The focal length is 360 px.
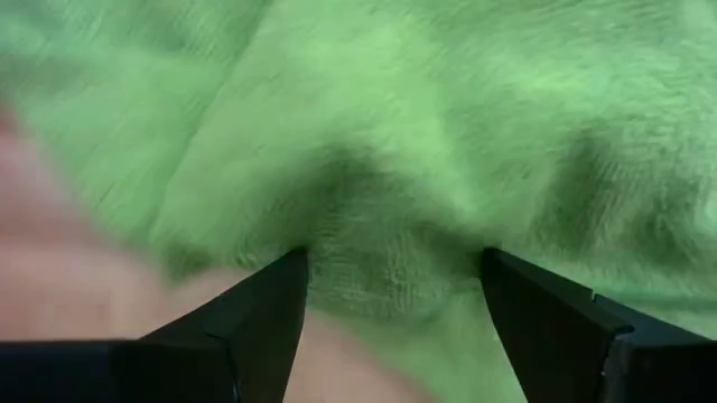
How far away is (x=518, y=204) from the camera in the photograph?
10.5 centimetres

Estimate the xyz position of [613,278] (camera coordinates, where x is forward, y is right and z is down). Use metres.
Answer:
(0.110, 0.075, 0.023)

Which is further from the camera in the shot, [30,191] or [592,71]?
[30,191]

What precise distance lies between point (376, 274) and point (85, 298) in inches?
4.71

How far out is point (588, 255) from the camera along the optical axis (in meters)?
0.108

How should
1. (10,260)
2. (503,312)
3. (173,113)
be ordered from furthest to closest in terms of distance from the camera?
(10,260) > (173,113) > (503,312)

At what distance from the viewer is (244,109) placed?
107mm

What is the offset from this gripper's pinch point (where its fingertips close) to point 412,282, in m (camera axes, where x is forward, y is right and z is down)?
(0.004, 0.004, 0.006)

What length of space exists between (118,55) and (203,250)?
0.066 m

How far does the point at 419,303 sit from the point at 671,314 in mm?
77

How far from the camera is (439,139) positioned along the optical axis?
0.104m

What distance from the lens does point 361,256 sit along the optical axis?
11.2cm

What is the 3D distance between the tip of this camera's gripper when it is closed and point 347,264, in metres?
0.016

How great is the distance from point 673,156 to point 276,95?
0.110m

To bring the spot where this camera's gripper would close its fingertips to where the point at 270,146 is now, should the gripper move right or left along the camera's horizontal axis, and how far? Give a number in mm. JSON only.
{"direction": "left", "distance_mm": 38}

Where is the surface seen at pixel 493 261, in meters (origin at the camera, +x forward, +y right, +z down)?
(0.098, 0.035, 0.016)

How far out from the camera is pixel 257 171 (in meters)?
0.107

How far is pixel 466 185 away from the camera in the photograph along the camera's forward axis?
4.13 inches

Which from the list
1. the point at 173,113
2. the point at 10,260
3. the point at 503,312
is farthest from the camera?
the point at 10,260

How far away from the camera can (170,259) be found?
119 millimetres

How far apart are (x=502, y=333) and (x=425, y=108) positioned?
6.4cm

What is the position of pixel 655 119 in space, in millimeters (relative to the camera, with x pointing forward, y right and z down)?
(96, 77, -22)

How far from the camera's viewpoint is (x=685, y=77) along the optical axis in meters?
0.095

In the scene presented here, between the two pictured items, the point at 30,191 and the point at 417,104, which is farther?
the point at 30,191

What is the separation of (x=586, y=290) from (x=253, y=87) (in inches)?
3.91

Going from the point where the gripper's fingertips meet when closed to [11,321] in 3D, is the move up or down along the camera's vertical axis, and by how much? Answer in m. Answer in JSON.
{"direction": "down", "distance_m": 0.031}

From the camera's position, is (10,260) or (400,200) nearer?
(400,200)
